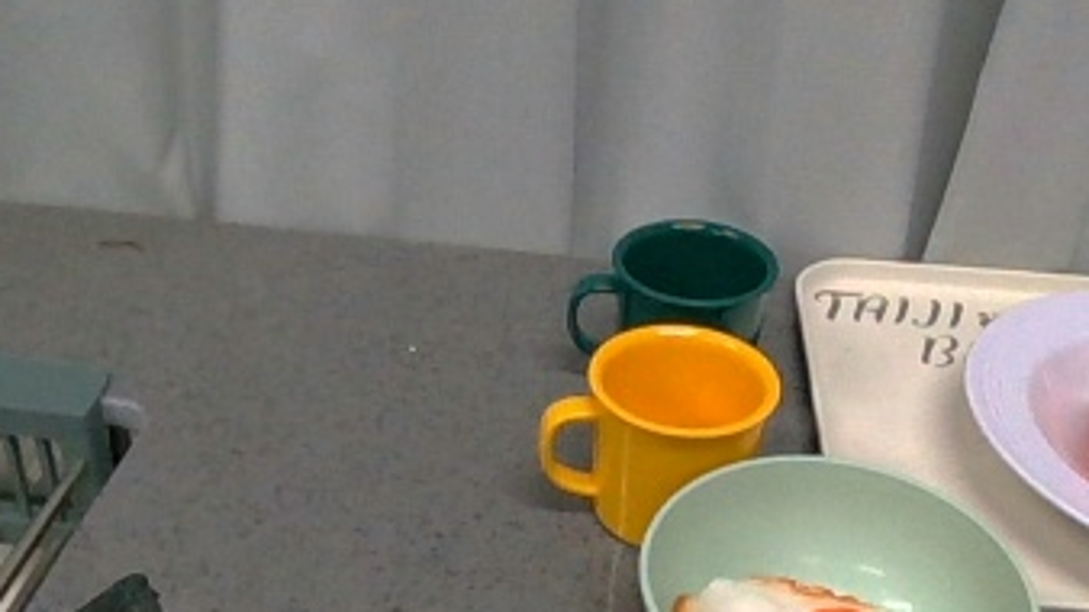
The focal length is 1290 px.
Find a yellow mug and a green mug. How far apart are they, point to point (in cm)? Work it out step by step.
Yellow mug: pixel (681, 404), depth ~ 53.2 cm
Green mug: pixel (681, 272), depth ~ 61.5 cm
Gap in the image plane ~ 6.2 cm
Depth gap = 61.5 - 53.2 = 8.3 cm
Distance = sqrt(gap in the image plane**2 + depth gap**2) = sqrt(6.2**2 + 8.3**2) = 10.4 cm
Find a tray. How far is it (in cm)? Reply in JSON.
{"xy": [887, 330], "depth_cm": 67.4}
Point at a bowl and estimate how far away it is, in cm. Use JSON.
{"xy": [874, 533], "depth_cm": 47.9}
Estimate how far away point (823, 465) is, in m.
0.482
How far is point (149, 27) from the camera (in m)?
0.699
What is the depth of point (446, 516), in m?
0.535
